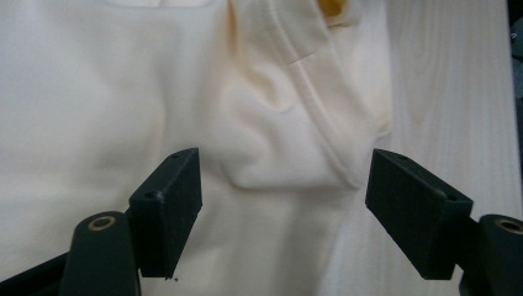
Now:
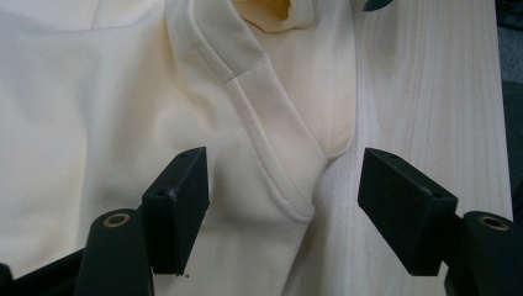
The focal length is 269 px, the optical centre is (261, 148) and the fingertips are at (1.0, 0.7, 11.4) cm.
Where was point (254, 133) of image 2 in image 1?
[314, 110]
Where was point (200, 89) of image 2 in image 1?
[263, 69]
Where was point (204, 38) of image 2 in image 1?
[278, 22]
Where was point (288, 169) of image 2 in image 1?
[346, 141]
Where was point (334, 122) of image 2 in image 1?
[374, 109]
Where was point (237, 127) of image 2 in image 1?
[297, 104]
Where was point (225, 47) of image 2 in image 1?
[295, 31]
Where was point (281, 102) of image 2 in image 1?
[343, 84]
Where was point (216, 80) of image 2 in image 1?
[279, 62]
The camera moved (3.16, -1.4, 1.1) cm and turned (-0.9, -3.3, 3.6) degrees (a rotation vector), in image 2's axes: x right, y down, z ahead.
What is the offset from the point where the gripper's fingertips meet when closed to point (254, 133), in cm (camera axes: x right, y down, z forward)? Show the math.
Same point in image 1: (314, 110)
Lens distortion: small
With the camera's turn undone = (314, 110) rotated by (0.9, 3.3, -3.6) degrees = (328, 101)
Parallax in x = 328 - 254 = 74 px
Pixels from centre = 328 - 261 = 67 px
Depth = (focal length * move right - pixels from centre * move ahead) / parallax = (269 * 3.16 - 67 * 1.1) / 74 = (850.04 - 73.7) / 74 = 776.34 / 74 = 10.5 cm
Right of the camera = (x - centre x) * depth / focal length = (254 - 261) * 10.5 / 269 = -0.3 cm
Down from the camera = (y - centre y) * depth / focal length = (133 - 148) * 10.5 / 269 = -0.6 cm
From the fingertips = (right, down, depth) - fingertips = (-0.3, -0.6, 10.5) - (1.0, 0.7, 11.4) = (-1.3, -1.3, -0.9) cm
Between the fingers? maybe
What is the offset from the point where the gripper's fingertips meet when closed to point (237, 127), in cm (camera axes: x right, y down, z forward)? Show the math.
Same point in image 1: (297, 104)
Lens distortion: small
With the camera's turn undone = (297, 104) rotated by (0.9, 3.3, -3.6) degrees = (310, 97)
Parallax in x = 310 - 237 = 73 px
Pixels from centre = 310 - 261 = 49 px
Depth = (focal length * move right - pixels from centre * move ahead) / parallax = (269 * 3.16 - 49 * 1.1) / 73 = (850.04 - 53.9) / 73 = 796.14 / 73 = 10.9 cm
Right of the camera = (x - centre x) * depth / focal length = (237 - 261) * 10.9 / 269 = -1.0 cm
Down from the camera = (y - centre y) * depth / focal length = (127 - 148) * 10.9 / 269 = -0.9 cm
From the fingertips = (right, down, depth) - fingertips = (-1.0, -0.9, 10.9) - (1.0, 0.7, 11.4) = (-2.0, -1.6, -0.5) cm
Between the fingers? maybe
